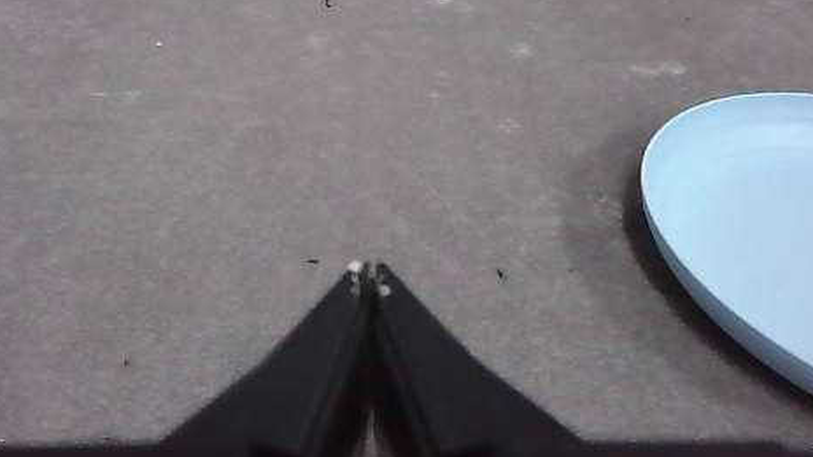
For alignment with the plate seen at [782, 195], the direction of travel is right.
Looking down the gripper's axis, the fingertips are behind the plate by twenty-one centimetres.
